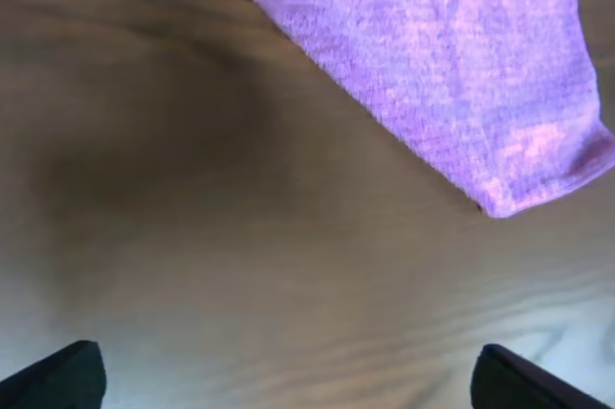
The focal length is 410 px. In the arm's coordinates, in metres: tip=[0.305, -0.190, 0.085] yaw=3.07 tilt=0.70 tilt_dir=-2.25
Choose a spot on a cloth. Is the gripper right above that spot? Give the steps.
Cloth: pixel (461, 62)
Where the gripper would land: (188, 312)
Error right in the image ≈ 0.159 m
Error up in the image ≈ 0.145 m
Image right, in the arm's axes = (cos(yaw), sin(yaw)) = (cos(3.07), sin(3.07)) = (-0.997, 0.072)
Image up, in the arm's axes = (-sin(yaw), cos(yaw)) = (-0.072, -0.997)
Move = error right × image right + error up × image up = 0.159 × (-0.997, 0.072) + 0.145 × (-0.072, -0.997) = (-0.169, -0.133) m
Goal = tip + move = (0.305, -0.190) + (-0.169, -0.133) = (0.136, -0.323) m
Distance to move = √((-0.169)² + (-0.133)²) = 0.215 m
Lined up (within 0.02 m)? 0.215 ≥ 0.02, so no
